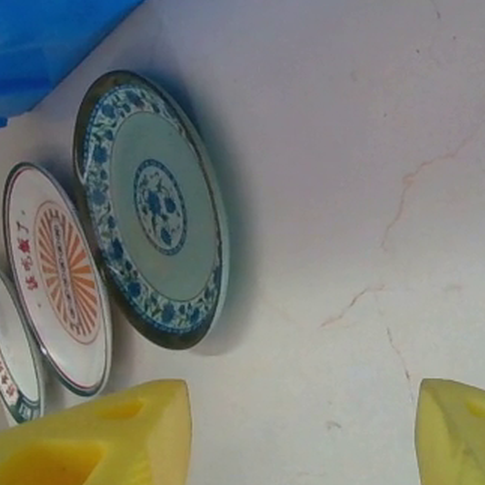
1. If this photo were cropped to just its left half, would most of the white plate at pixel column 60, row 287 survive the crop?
yes
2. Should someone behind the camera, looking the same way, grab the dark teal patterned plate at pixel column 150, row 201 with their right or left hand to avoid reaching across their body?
left
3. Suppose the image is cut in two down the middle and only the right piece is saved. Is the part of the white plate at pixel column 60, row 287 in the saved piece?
no
